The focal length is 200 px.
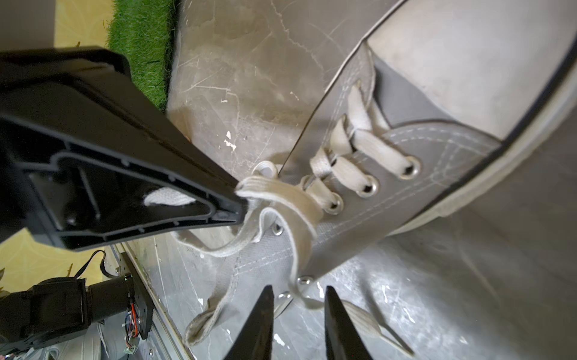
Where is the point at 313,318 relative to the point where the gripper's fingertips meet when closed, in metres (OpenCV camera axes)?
(0.014, 0.049, 0.061)

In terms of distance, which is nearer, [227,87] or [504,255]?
[504,255]

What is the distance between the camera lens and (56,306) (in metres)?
0.319

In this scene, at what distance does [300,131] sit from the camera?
16.7 cm

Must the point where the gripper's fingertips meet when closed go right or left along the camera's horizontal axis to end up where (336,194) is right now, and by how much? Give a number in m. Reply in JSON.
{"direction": "right", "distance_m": 0.019}

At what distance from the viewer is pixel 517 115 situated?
6.7cm

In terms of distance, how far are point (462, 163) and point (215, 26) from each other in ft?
0.952

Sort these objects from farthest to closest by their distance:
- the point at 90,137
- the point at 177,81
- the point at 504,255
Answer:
1. the point at 177,81
2. the point at 504,255
3. the point at 90,137

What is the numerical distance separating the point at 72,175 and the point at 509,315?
0.640 ft

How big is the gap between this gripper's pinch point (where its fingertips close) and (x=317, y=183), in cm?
5.1

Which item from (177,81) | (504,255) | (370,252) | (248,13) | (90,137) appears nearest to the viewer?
(90,137)

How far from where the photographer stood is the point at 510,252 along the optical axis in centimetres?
9.3

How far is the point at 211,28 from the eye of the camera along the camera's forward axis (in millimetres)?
255

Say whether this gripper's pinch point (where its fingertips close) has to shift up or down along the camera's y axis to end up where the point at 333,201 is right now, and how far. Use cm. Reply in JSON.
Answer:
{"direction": "up", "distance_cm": 4.2}

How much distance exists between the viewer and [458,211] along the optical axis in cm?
10.4

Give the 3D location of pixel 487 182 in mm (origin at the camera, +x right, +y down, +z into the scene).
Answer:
(78, 0, 82)

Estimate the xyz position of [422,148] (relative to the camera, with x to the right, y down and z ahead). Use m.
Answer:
(0.049, -0.012, 0.078)

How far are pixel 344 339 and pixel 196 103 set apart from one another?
29.6cm

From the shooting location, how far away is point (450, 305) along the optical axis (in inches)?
4.18

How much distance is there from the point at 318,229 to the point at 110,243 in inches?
3.87

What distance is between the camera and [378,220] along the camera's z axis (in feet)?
0.298

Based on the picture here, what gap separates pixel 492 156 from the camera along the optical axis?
0.073 m

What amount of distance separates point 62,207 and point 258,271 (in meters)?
0.088

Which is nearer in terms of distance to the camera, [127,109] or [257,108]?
[127,109]

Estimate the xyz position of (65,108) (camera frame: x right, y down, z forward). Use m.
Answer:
(-0.077, -0.023, 0.068)

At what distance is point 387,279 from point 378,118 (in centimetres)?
9.2

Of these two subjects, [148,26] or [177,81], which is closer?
[177,81]
